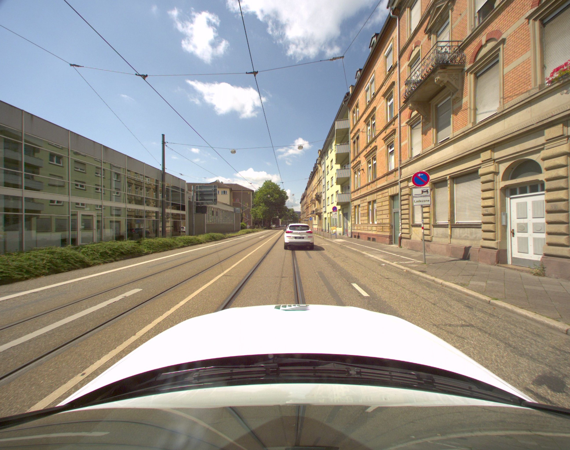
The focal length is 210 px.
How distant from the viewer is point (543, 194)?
5.75m

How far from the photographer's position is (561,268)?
17.6ft

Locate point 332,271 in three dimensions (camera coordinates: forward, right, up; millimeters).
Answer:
(7019, 1433, -1536)

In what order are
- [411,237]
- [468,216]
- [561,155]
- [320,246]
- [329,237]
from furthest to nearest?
[329,237]
[320,246]
[411,237]
[468,216]
[561,155]

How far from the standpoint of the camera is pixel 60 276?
6.60m

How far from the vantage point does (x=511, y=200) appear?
6.95 metres

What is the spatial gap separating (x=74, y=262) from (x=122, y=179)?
16.7m

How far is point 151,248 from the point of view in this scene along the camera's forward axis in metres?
12.4

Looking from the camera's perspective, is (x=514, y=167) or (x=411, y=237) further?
(x=411, y=237)

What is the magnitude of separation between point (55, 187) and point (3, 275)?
22981 millimetres

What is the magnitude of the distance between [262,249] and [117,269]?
7.30 m

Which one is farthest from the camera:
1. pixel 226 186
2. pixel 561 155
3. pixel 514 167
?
pixel 226 186

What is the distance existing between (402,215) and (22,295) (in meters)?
15.3

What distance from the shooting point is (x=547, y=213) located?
5674 millimetres

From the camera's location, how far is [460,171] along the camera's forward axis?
858cm

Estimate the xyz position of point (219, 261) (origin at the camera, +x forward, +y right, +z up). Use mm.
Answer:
(8630, -2821, -1519)

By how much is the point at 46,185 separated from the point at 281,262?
27.3 meters

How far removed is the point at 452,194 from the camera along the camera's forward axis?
30.2 ft

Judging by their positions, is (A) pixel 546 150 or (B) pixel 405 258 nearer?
(A) pixel 546 150

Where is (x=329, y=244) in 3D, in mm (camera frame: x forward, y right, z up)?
(16637, 3189, -1612)

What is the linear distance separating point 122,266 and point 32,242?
8319 mm

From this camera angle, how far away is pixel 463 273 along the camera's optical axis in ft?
20.5

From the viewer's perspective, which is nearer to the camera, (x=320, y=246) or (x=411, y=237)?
(x=411, y=237)
